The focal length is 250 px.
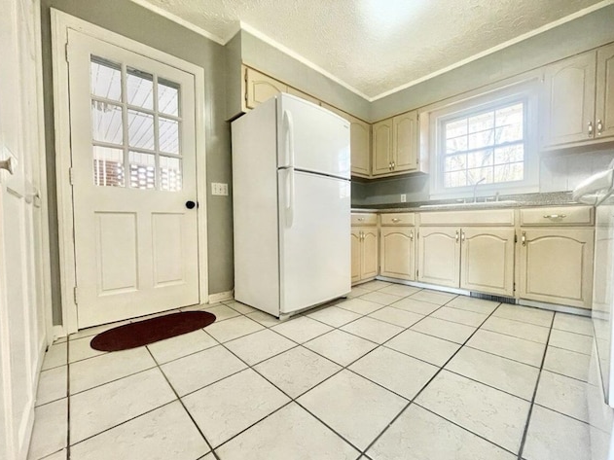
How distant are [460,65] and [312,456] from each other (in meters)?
3.54

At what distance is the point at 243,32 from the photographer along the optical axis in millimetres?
2142

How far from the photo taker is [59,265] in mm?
1616

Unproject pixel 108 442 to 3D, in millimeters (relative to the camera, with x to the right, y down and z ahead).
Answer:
(-640, 687, 814)

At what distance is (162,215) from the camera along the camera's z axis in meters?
2.01

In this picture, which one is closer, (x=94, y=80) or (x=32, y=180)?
(x=32, y=180)

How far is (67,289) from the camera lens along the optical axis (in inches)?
64.2

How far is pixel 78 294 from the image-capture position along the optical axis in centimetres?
166

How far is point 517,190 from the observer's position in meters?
2.56

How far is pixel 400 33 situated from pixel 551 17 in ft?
4.00

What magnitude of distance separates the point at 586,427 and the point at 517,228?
65.3 inches

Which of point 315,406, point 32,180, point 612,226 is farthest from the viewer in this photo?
point 32,180

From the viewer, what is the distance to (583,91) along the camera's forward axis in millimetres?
2065

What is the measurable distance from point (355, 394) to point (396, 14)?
8.75 feet

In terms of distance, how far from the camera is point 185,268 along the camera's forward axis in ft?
7.00

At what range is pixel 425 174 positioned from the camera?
10.6 feet

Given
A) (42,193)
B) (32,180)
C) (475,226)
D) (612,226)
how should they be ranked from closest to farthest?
(612,226), (32,180), (42,193), (475,226)

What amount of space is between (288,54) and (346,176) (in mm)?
1374

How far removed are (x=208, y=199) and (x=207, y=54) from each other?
4.18ft

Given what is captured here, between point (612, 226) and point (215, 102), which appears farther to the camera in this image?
point (215, 102)

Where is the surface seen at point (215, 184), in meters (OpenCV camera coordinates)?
(-0.82, -0.41, 2.27)

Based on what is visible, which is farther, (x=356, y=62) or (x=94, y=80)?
(x=356, y=62)

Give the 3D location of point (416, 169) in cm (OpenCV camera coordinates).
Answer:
(133, -73, 306)
